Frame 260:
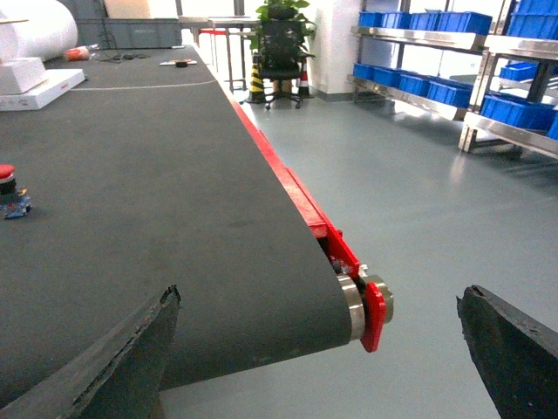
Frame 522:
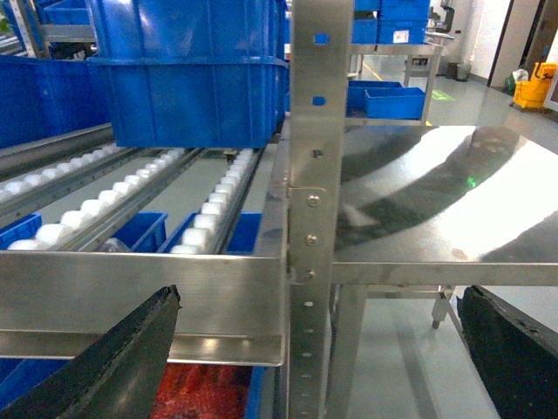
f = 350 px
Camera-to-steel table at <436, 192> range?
62.6 cm
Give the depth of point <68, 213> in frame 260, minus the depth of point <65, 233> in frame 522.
21.9 cm
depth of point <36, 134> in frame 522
69.9 cm
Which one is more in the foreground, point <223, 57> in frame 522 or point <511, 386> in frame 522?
Point <511, 386> in frame 522
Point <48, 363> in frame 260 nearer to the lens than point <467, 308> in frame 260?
No
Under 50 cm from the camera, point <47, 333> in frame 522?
Yes
